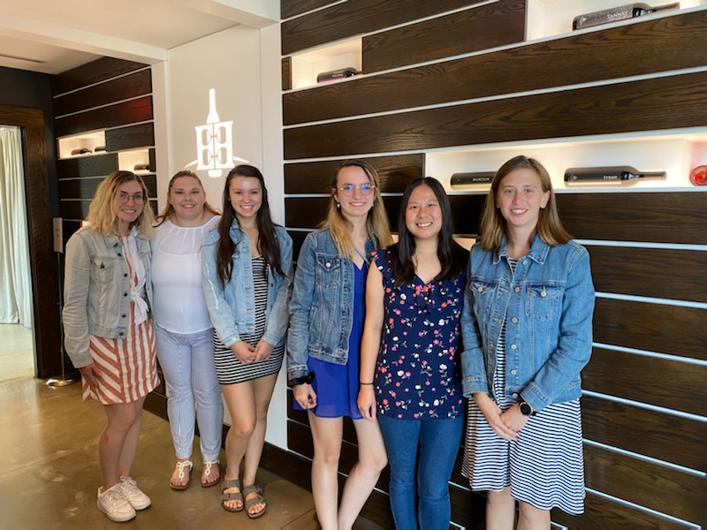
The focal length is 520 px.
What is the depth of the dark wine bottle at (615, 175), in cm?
175.5
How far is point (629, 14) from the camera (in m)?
1.68
